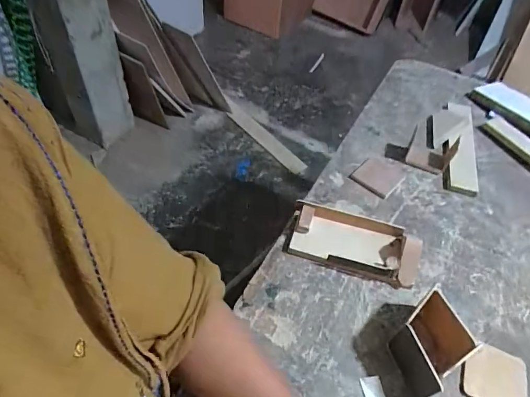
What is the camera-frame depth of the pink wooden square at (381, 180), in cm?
64.2
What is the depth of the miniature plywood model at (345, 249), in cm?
53.6
